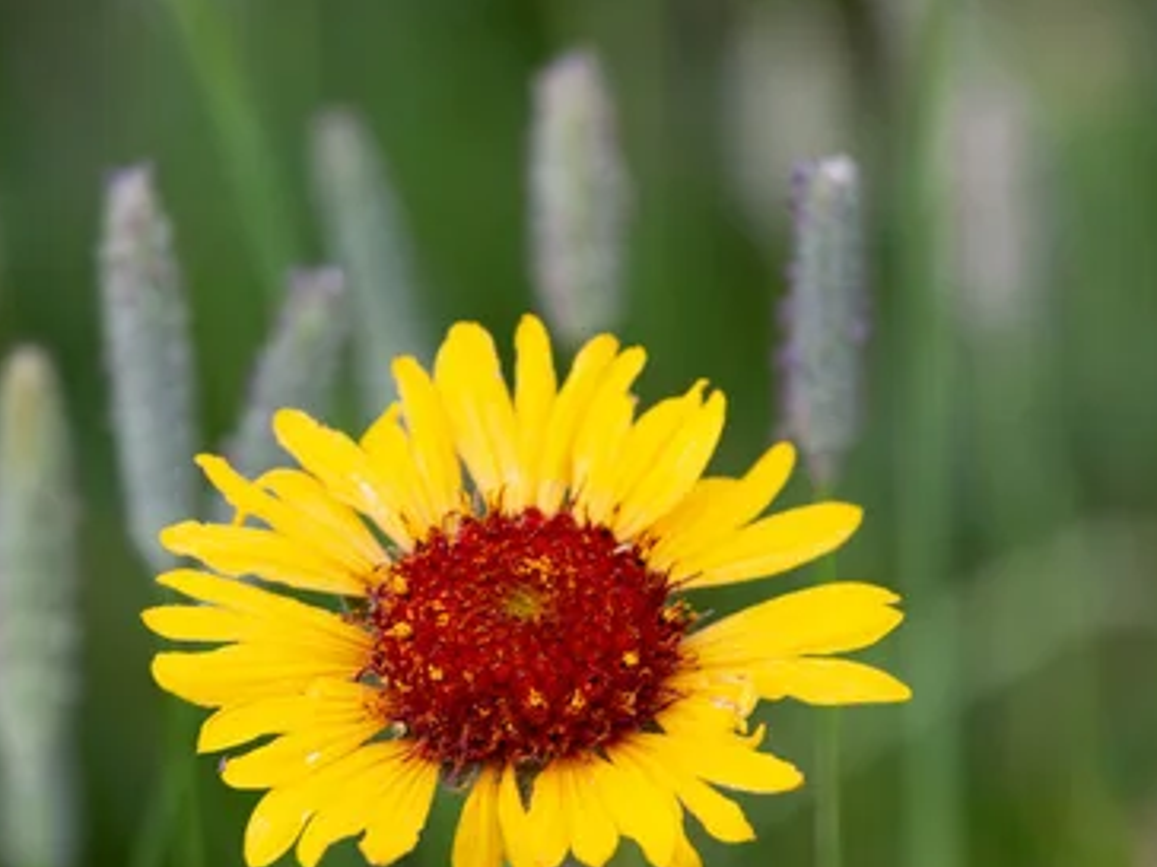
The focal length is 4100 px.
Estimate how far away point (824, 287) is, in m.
0.343
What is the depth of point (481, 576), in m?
0.348
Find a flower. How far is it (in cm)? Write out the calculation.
Pixel: (510, 624)
Endpoints: (154, 662), (897, 598)
Apparent size = √((897 − 154)² + (662 − 598)²) = 746 px
Actual size ≈ 6.2 cm
Depth = focal length × actual size / apparent size = 4100 × 6.2 / 746 = 34.1 cm
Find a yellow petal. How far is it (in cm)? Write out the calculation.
Pixel: (255, 630)
Endpoints: (141, 614), (367, 643)
Apparent size = √((367 − 141)² + (643 − 614)²) = 228 px
Actual size ≈ 1.8 cm
Depth = focal length × actual size / apparent size = 4100 × 1.8 / 228 = 32.4 cm
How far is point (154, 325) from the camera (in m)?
0.351
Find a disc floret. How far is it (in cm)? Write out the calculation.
Pixel: (522, 639)
Endpoints: (373, 652), (688, 627)
Apparent size = √((688 − 373)² + (652 − 627)²) = 316 px
Actual size ≈ 2.6 cm
Depth = focal length × actual size / apparent size = 4100 × 2.6 / 316 = 33.7 cm
